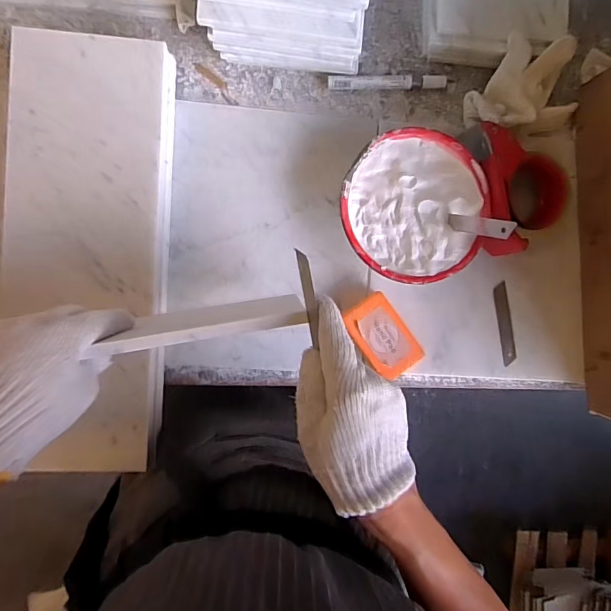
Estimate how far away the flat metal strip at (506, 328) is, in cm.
54.3
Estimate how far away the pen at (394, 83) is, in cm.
52.4
